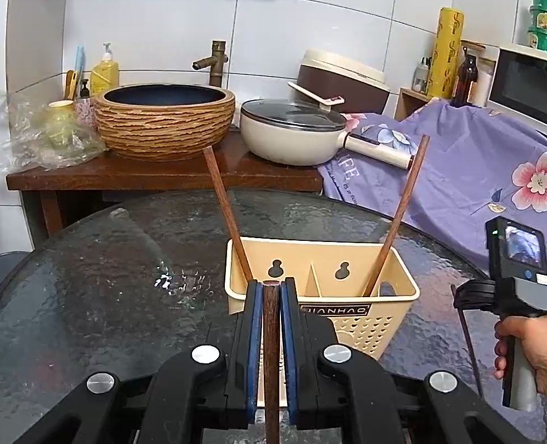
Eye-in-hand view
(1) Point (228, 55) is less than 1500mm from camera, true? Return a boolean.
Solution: True
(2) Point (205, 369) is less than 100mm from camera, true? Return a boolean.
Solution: True
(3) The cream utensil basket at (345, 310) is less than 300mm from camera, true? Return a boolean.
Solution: True
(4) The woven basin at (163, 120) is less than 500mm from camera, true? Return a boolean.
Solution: False
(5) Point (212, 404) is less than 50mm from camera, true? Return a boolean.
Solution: False
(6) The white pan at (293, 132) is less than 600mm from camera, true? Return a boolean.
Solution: False
